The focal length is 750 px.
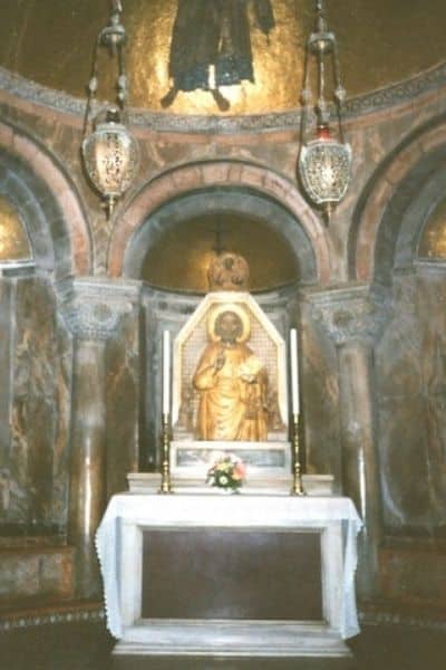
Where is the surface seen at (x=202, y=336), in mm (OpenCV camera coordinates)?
(-232, 19, 8453)

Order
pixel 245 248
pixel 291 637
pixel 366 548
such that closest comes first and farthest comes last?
pixel 291 637 → pixel 366 548 → pixel 245 248

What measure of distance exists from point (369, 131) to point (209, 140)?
1.78 meters

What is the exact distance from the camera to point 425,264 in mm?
8523

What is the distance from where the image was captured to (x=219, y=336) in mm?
8312

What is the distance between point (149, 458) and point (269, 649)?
3.14m

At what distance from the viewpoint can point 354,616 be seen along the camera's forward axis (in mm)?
5984

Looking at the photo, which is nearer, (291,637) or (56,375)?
(291,637)

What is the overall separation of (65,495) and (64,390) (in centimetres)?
113

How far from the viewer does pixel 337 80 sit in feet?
25.7

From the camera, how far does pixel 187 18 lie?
8312 millimetres

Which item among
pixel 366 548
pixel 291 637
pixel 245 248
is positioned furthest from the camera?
pixel 245 248

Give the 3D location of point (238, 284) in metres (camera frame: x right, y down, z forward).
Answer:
(0.17, -0.59, 8.72)

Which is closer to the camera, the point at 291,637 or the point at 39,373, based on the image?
the point at 291,637

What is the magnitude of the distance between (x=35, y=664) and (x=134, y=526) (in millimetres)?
1226

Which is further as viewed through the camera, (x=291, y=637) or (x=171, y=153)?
(x=171, y=153)

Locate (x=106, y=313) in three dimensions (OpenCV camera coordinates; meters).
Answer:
(-1.24, -0.23, 8.02)

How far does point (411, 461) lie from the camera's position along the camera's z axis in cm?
812

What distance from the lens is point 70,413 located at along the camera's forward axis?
808 cm

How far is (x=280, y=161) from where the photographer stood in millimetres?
8469

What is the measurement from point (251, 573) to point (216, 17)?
19.3 ft

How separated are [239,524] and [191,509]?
1.30 ft

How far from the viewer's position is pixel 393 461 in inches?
321
